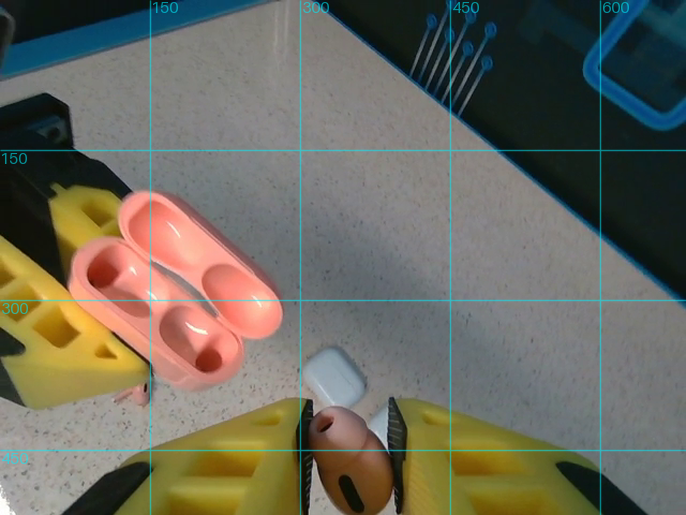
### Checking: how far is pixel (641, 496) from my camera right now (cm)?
41.7 cm

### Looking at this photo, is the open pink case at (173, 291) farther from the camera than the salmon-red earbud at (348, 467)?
yep

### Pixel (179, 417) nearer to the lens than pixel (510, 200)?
yep

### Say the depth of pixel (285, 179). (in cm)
53.4 cm

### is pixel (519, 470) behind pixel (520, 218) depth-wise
nope

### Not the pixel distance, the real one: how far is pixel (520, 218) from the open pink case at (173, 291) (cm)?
54.0 cm

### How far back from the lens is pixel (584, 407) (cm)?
45.5 cm

